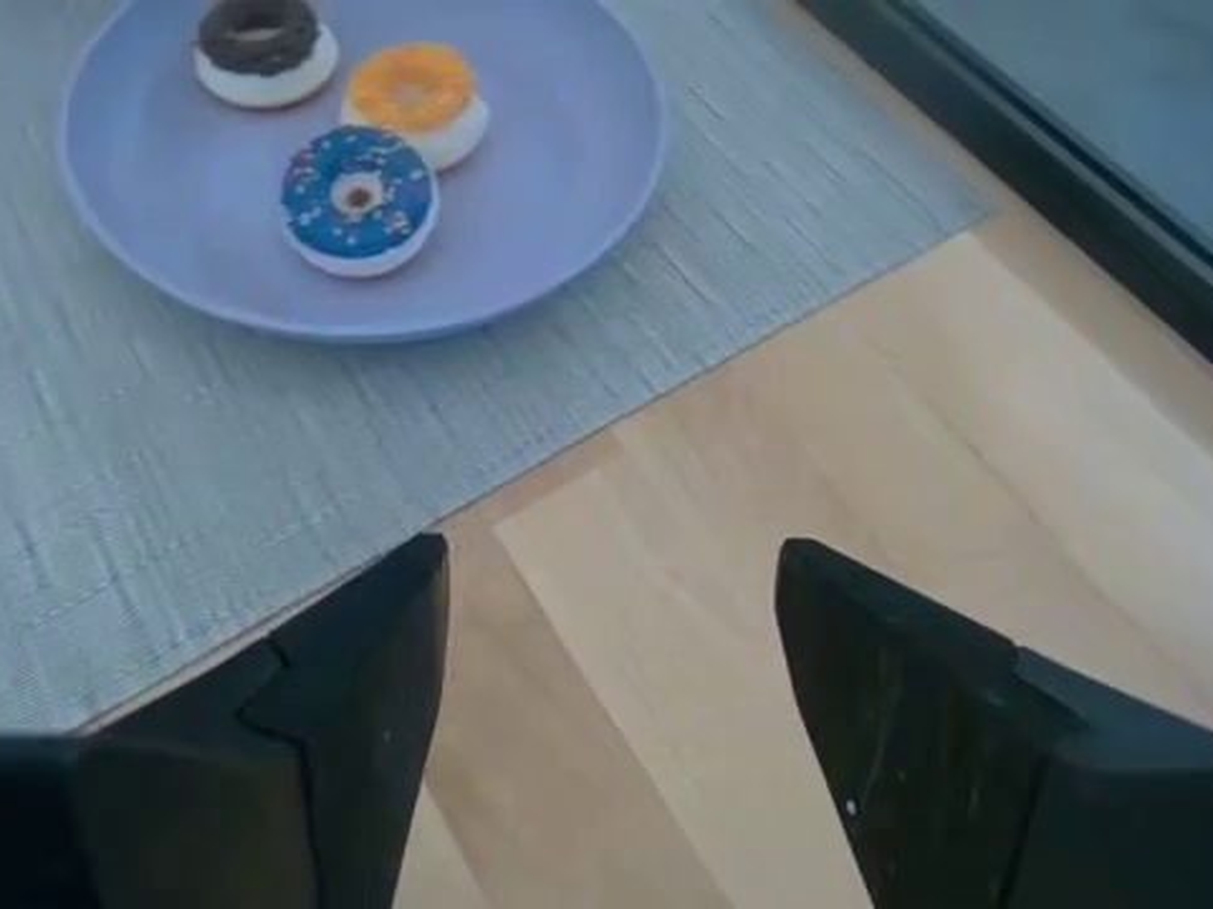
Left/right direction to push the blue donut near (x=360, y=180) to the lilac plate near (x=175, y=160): left.
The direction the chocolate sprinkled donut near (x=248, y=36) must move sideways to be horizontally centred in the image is right.
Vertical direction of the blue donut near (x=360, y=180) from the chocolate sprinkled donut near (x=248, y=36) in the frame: down
